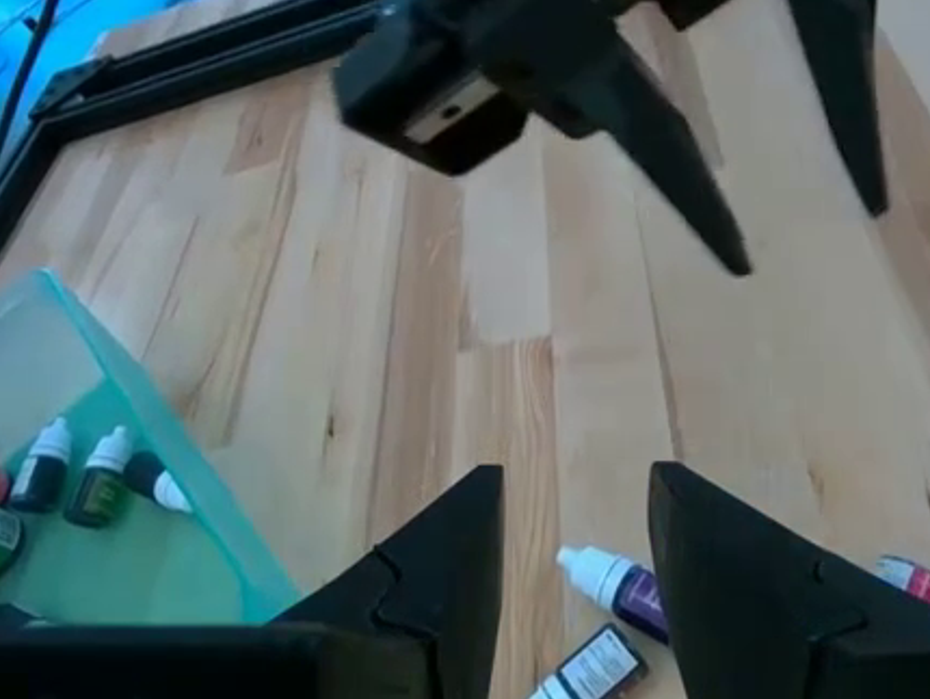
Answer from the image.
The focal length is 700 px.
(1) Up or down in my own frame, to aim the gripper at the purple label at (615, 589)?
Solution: down
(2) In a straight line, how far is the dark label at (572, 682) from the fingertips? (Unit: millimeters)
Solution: 119 mm
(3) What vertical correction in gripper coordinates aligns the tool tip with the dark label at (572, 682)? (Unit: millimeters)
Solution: 99 mm down
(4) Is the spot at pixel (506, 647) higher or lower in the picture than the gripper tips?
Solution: lower
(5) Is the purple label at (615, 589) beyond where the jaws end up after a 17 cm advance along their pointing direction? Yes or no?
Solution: no
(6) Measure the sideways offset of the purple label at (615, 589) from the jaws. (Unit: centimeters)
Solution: 2.0 cm right
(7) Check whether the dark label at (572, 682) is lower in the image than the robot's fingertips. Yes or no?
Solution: yes
